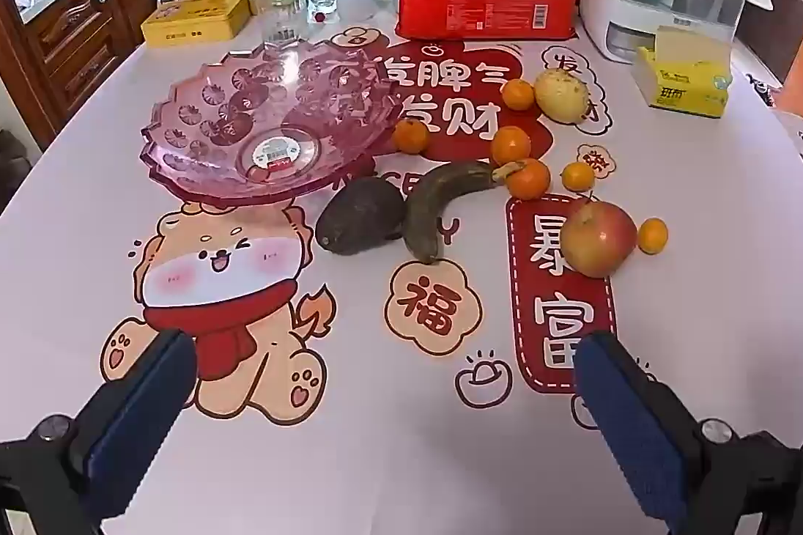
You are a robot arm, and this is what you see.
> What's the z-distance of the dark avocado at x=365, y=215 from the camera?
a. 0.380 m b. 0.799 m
a
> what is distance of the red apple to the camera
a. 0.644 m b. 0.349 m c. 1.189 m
b
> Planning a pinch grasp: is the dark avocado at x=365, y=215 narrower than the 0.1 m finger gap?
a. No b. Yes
b
